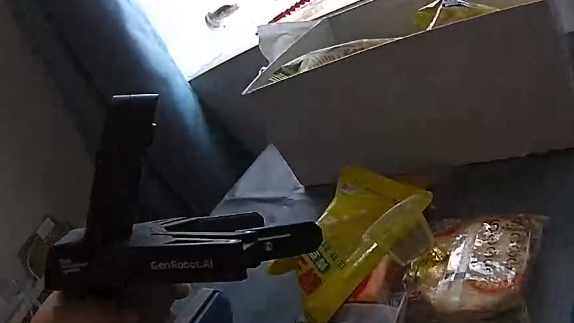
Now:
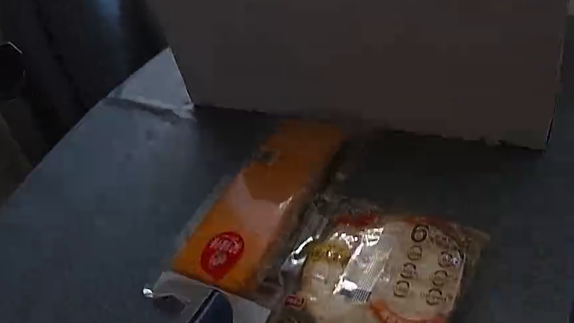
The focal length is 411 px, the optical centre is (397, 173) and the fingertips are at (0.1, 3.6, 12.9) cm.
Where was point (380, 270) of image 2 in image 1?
[469, 256]
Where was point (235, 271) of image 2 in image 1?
[368, 289]
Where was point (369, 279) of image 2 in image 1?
[463, 264]
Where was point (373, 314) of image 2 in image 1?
[469, 286]
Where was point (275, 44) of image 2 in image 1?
[358, 124]
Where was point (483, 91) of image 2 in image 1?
[520, 115]
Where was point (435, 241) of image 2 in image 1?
[505, 228]
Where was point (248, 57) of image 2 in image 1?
[339, 139]
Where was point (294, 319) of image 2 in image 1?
[416, 308]
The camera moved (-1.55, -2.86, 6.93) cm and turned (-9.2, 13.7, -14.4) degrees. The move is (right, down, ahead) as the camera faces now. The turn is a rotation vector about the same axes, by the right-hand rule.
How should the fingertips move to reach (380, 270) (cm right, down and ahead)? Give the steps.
In image 1: (469, 256)
Lens distortion: small
Without the rotation = (469, 256) rotated by (9.2, -13.7, 14.4) degrees = (356, 192)
Disparity in y = 192 - 270 = -78 px
Pixels from centre = 192 - 173 = 19 px
Depth = (focal length * move down - pixels from centre * move ahead) / disparity = (411 * (-2.86) - 19 * 6.93) / (-78) = (-1175.46 - 131.67) / (-78) = -1307.13 / (-78) = 16.8 cm
Right of the camera = (x - centre x) * depth / focal length = (380 - 397) * 16.8 / 411 = -0.7 cm
Down from the camera = (y - centre y) * depth / focal length = (270 - 173) * 16.8 / 411 = 4.0 cm
Offset = (right, down, depth) - fingertips = (-0.7, 4.0, 16.8) - (0.1, 3.6, 12.9) = (-0.8, 0.4, 3.9) cm
Between the fingers? no
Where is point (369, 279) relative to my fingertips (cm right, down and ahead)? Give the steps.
In image 1: (463, 264)
Lens distortion: small
Without the rotation = (463, 264) rotated by (9.2, -13.7, 14.4) degrees = (349, 198)
Disparity in y = 198 - 279 = -81 px
Pixels from centre = 198 - 173 = 25 px
Depth = (focal length * move down - pixels from centre * move ahead) / disparity = (411 * (-2.86) - 25 * 6.93) / (-81) = (-1175.46 - 173.25) / (-81) = -1348.71 / (-81) = 16.7 cm
Right of the camera = (x - centre x) * depth / focal length = (369 - 397) * 16.7 / 411 = -1.1 cm
Down from the camera = (y - centre y) * depth / focal length = (279 - 173) * 16.7 / 411 = 4.3 cm
Offset = (right, down, depth) - fingertips = (-1.1, 4.3, 16.7) - (0.1, 3.6, 12.9) = (-1.2, 0.7, 3.8) cm
Between the fingers? no
